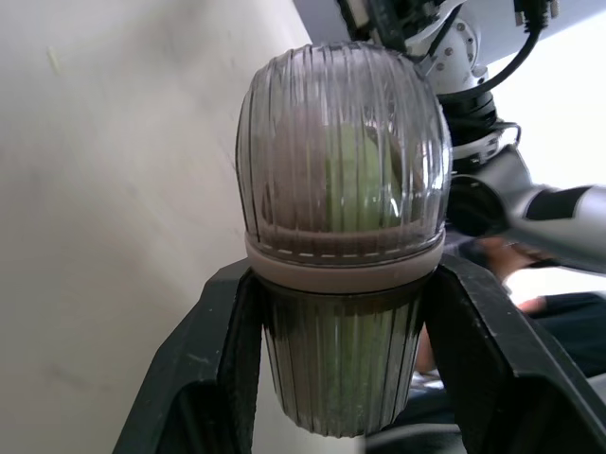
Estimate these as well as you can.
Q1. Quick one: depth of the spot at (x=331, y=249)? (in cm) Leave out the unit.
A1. 6.7

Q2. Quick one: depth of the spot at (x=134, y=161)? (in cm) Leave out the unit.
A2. 14.9

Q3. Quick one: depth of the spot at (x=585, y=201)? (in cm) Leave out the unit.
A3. 27.7

